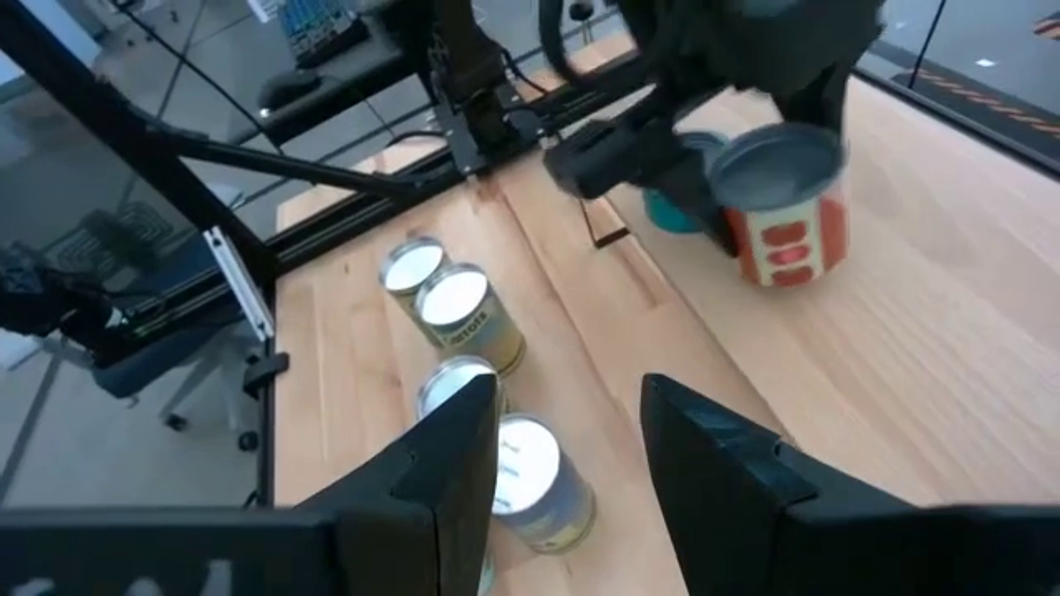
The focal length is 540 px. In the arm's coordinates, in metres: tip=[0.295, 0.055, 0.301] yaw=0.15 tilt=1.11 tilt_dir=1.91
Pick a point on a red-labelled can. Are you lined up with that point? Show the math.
Red-labelled can: at (782, 211)
Going straight down, the gripper lands: below the picture
Gap right in the picture ≈ 0.080 m
Gap up in the picture ≈ 0.140 m
Picture right, in the arm's axes = (cos(yaw), sin(yaw)) = (cos(0.15), sin(0.15)) = (0.989, 0.149)
Picture up, in the arm's axes = (-sin(yaw), cos(yaw)) = (-0.149, 0.989)
Move = gap right × picture right + gap up × picture up = 0.080 × (0.989, 0.149) + 0.140 × (-0.149, 0.989) = (0.058, 0.150) m
New position = tip + move = (0.295, 0.055) + (0.058, 0.150) = (0.353, 0.205) m
Length of the move = √(0.058² + 0.150²) = 0.161 m
Lined up (within 0.02 m)? 0.161 ≥ 0.02, so no
